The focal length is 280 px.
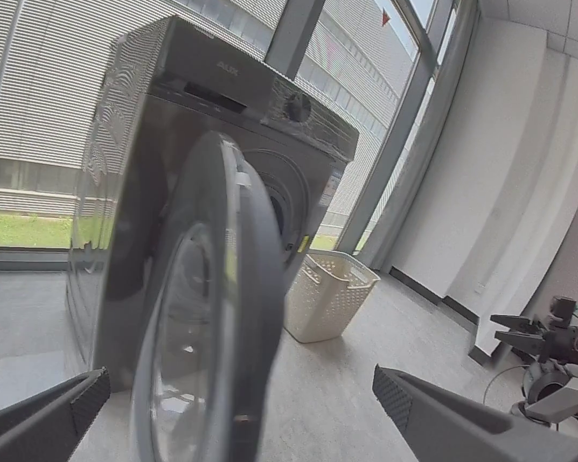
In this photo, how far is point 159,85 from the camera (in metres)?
0.340

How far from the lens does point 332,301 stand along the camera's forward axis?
1123 millimetres

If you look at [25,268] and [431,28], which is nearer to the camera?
[25,268]

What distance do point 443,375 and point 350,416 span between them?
85.0 centimetres

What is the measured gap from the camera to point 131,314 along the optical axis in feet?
1.616

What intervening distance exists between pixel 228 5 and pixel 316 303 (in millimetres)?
1264

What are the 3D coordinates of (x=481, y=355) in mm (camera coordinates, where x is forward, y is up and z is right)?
(1749, -864, 1410)

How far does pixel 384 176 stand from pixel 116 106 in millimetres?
2263

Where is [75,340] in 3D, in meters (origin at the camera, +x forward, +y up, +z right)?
(0.606, -0.313, -0.583)

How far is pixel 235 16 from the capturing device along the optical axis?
3.193 ft

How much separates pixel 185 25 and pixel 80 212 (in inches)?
19.35

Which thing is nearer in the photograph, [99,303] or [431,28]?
[99,303]

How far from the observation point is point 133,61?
0.381 m

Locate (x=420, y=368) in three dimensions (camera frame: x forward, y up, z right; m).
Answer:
(1.394, -0.732, 0.736)

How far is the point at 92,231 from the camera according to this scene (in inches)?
18.42

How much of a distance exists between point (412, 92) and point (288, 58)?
5.167 feet

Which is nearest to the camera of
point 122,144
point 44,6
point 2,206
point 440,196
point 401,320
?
point 122,144

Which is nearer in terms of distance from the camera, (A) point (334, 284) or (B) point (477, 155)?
(A) point (334, 284)

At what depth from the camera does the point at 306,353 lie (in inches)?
44.49

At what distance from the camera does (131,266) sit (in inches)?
17.53

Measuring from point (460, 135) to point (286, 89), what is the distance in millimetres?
2488

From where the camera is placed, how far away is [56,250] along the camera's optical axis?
0.868m

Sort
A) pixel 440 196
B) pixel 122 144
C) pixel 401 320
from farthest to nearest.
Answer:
pixel 440 196
pixel 401 320
pixel 122 144
